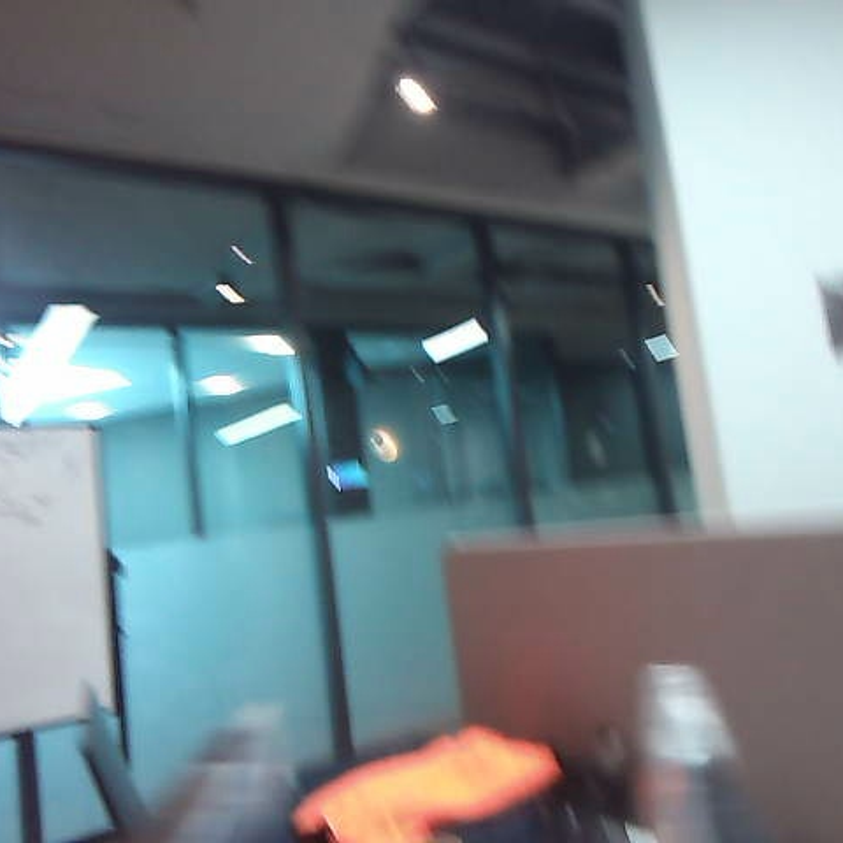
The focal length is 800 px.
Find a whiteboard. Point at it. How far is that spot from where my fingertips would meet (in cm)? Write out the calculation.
Where the fingertips would meet: pixel (460, 730), depth ~ 9.6 cm
Whiteboard: pixel (36, 575), depth ~ 223.9 cm
Ahead = object depth - fingertip depth = 223.9 - 9.6 = 214.3 cm
Right of the fingertips ~ -138.4 cm
Down from the fingertips ~ 39.9 cm
Total distance = sqrt(ahead**2 + right**2 + down**2) = sqrt(214.3**2 + (-138.4)**2 + 39.9**2) = 258.2 cm
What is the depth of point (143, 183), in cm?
308.7
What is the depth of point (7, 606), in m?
2.180
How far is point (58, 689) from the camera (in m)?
2.245
